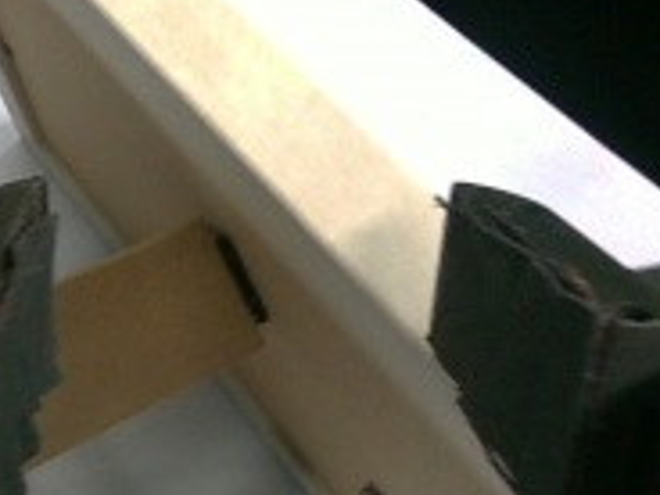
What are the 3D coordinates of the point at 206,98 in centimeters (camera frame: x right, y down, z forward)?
(-2.1, -2.5, 12.9)

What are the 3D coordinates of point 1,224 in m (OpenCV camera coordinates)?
(-0.038, -0.003, 0.084)

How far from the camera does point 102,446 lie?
272 millimetres

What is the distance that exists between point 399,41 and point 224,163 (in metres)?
0.412

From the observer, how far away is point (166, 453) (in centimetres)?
28.1

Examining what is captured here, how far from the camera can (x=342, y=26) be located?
1.667 feet

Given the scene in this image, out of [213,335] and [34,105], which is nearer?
[213,335]

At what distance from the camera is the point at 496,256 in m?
0.093

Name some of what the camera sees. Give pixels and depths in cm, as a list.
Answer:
- cardboard easel strut (141, 324): 18.0 cm

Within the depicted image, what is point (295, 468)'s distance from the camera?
0.953 ft

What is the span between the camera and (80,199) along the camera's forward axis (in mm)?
324

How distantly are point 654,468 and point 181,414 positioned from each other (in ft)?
0.757

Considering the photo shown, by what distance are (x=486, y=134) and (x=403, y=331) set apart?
1.318 ft

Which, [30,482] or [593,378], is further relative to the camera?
[30,482]

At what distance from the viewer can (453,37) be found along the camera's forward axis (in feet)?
1.812

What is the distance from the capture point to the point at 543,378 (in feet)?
0.283

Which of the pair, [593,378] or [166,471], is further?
[166,471]
